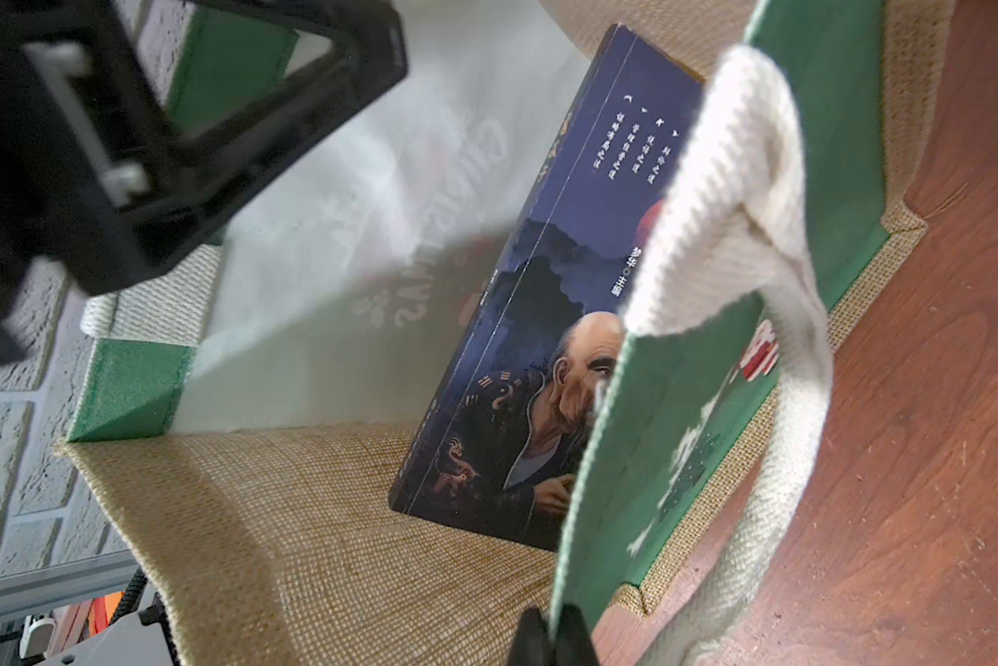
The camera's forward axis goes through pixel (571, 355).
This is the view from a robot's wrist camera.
Q1. How far is the navy book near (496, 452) from the fingertips along the camera's axes (x right, y up, z backward)? Express x, y, z in m as the signed offset from the fingertips to it.
A1. (-0.031, 0.009, -0.134)

Q2. What translation vector, in m, points from the camera to the white handle? Axes: x right, y up, z backward.
A2. (0.024, 0.025, -0.065)

